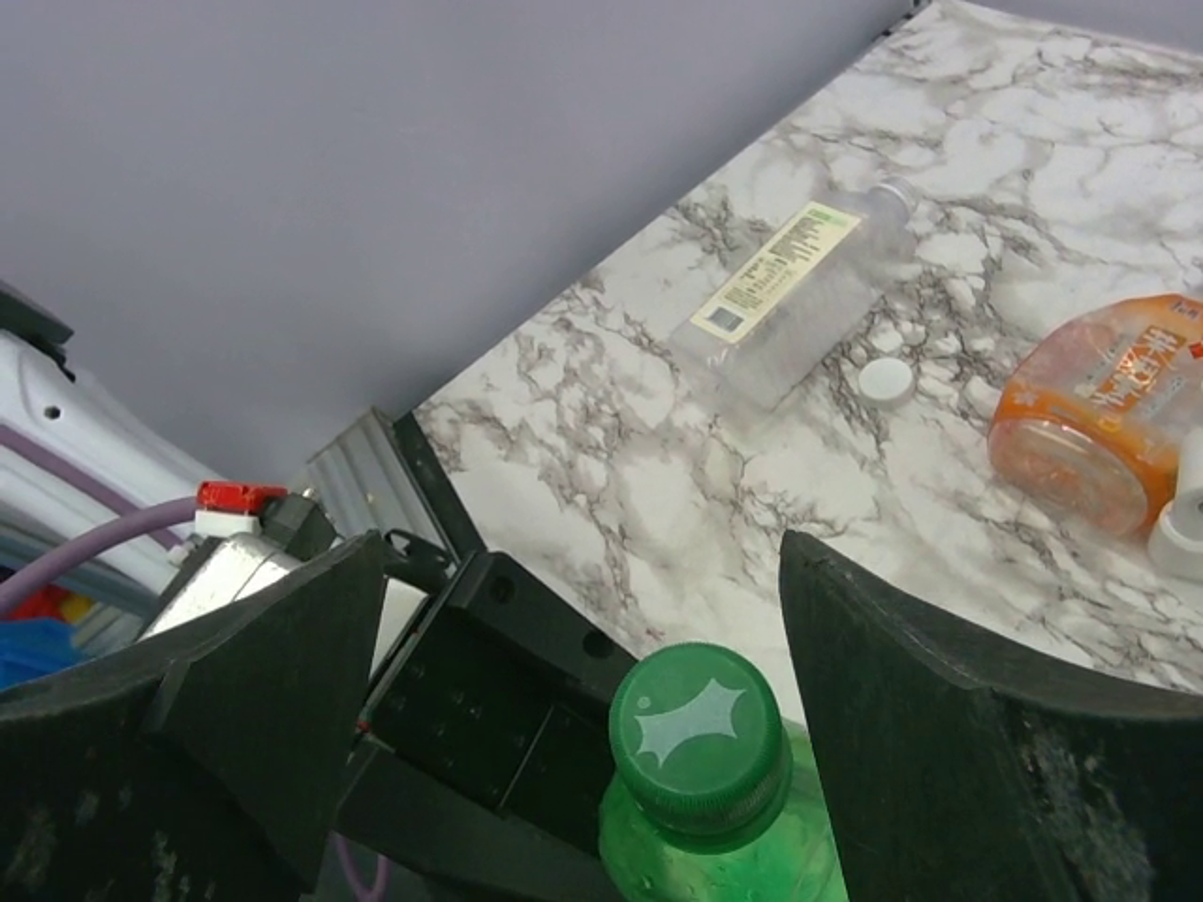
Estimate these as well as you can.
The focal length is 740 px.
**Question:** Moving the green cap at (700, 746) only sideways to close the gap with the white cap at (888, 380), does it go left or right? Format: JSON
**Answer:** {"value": "right"}

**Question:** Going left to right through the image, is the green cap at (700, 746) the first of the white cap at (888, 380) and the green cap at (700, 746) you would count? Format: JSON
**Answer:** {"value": "yes"}

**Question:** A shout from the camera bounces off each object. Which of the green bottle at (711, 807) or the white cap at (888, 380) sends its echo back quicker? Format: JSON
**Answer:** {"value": "the green bottle"}

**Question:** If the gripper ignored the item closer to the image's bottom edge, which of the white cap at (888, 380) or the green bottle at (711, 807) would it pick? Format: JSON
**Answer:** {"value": "the white cap"}

